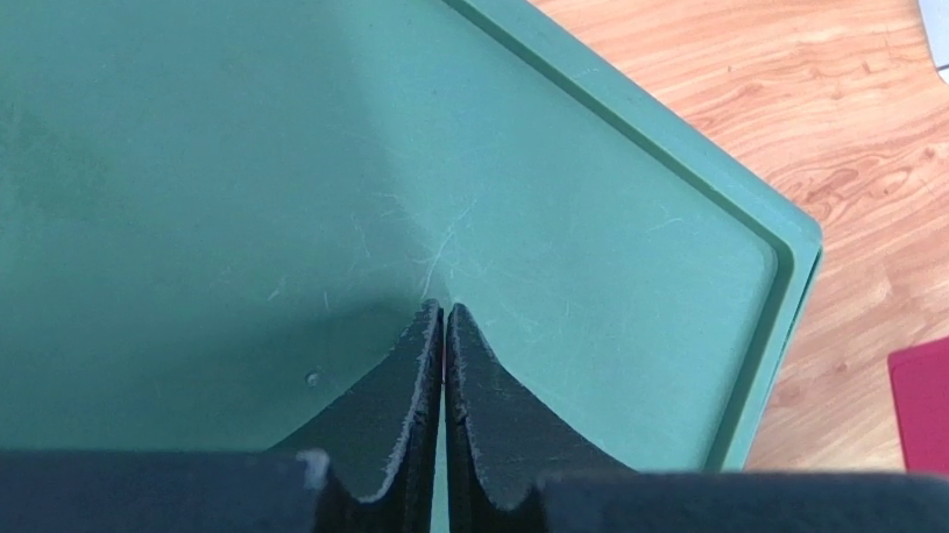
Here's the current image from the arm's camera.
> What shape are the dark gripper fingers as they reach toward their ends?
Tapered to narrow tips
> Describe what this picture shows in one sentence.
A dark two-fingered gripper points over a scratched green tray with a raised rim, which sits on a wood-grain surface with part of a red object at the right edge.
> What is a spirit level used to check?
Whether a surface is level or plumb
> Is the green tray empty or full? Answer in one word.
Empty
> my fingertips and the spot at (125,116): how far apart? In mm, please. Answer in JSON.
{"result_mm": 70}
